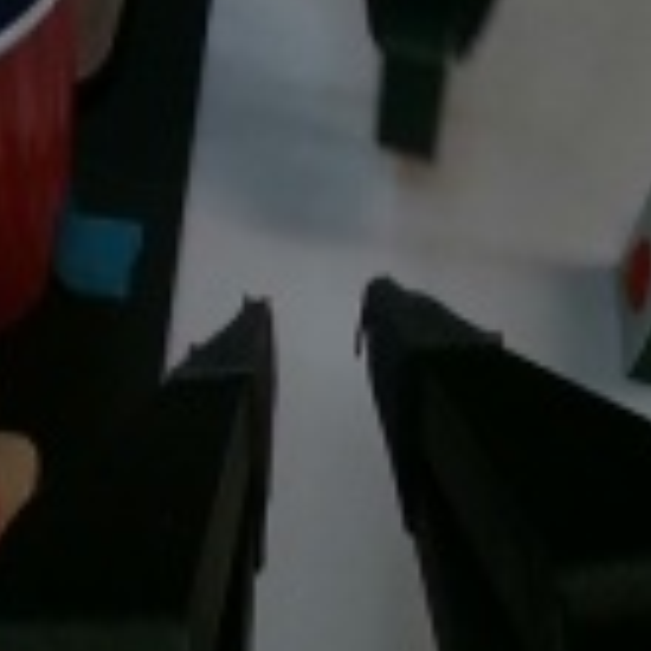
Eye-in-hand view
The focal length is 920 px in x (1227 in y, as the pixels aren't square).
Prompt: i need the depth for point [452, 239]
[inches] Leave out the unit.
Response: 13.1

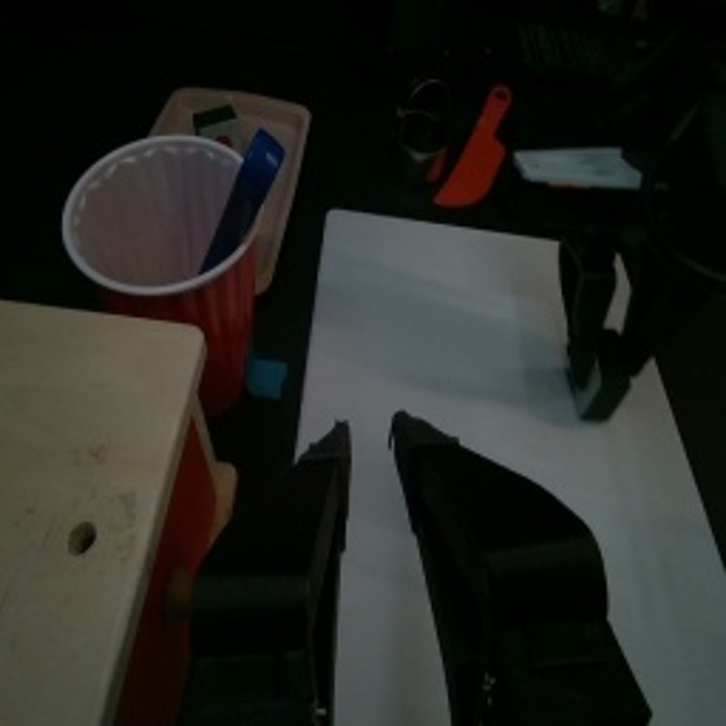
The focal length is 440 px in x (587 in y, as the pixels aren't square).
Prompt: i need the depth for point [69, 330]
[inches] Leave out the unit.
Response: 7.6

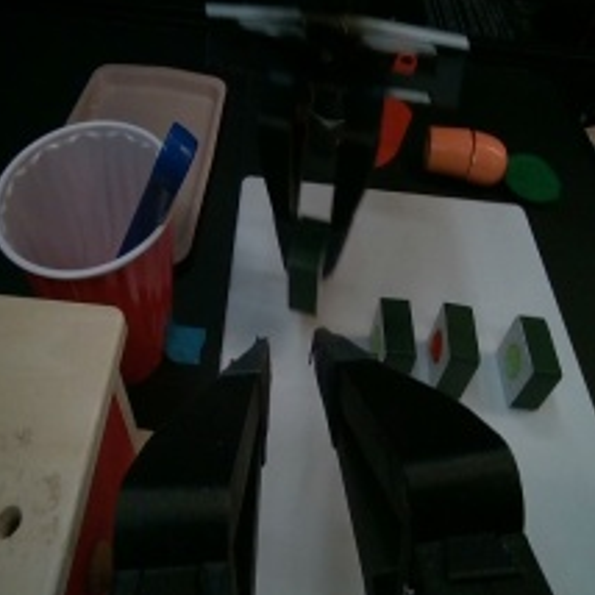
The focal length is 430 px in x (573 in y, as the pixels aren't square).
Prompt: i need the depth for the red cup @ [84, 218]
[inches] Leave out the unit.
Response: 11.4

